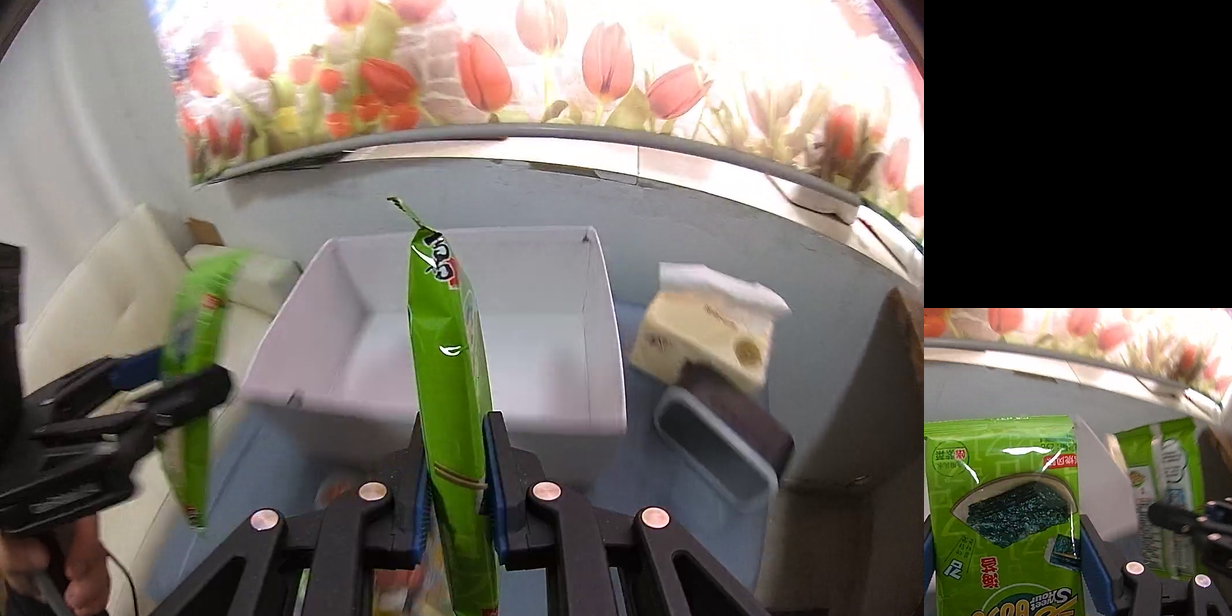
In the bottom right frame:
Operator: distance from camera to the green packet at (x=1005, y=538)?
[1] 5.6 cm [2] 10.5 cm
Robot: 2
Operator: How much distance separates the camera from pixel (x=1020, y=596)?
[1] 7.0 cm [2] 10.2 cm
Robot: 2
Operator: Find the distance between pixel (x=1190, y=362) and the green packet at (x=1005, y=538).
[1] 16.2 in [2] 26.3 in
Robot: 2
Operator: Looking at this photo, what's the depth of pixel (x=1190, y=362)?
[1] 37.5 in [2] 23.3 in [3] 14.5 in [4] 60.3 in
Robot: 2
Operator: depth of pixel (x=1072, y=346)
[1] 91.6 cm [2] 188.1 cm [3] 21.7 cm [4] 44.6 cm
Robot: 4
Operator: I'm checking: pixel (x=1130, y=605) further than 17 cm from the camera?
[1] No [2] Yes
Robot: 1
